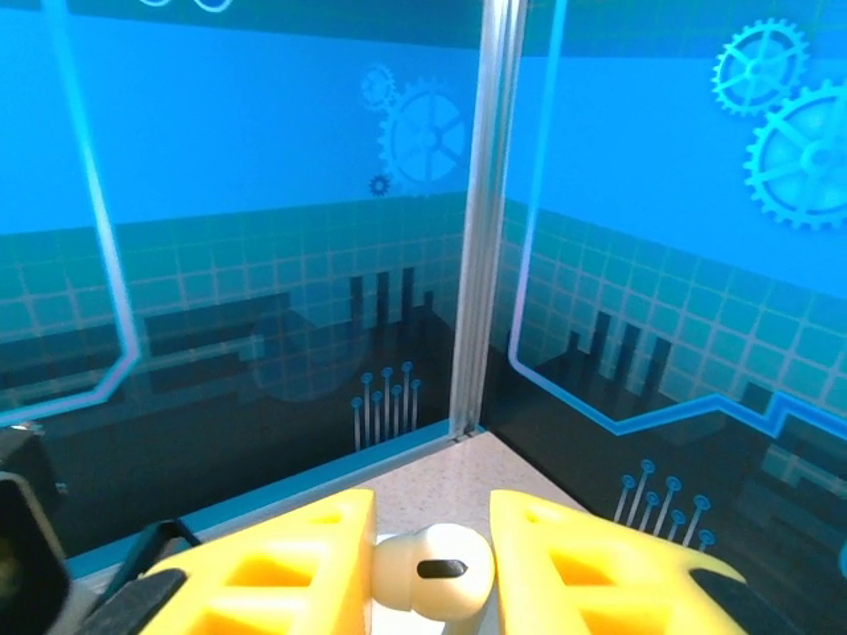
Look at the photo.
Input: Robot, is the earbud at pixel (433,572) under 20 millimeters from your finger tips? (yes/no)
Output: yes
